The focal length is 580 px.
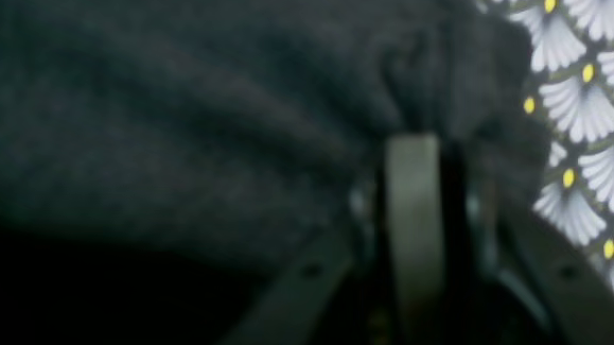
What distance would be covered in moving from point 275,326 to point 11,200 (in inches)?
4.42

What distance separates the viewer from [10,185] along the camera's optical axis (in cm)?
16.5

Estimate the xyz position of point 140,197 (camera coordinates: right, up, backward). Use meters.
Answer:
(-0.041, -0.007, -0.163)

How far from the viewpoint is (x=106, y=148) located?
6.51 inches

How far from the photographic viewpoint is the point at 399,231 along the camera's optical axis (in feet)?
0.32

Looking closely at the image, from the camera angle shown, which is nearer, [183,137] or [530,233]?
[530,233]

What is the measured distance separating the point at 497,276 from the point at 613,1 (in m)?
0.17

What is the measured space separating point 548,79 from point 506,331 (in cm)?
13.8

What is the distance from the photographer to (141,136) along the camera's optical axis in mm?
166

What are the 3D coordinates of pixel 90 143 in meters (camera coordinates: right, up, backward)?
(-0.053, 0.006, -0.165)

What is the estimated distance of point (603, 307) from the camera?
0.225 ft

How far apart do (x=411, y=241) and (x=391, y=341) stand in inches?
0.75

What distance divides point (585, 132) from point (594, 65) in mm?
25

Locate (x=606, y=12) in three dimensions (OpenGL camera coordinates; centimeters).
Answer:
(11.0, 6.0, -20.1)

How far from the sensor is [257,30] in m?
0.17

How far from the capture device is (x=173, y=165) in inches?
6.49

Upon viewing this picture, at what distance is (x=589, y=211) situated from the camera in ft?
0.62

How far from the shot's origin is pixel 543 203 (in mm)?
189

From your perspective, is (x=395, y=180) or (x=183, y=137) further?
(x=183, y=137)

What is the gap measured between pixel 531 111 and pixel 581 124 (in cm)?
1.9
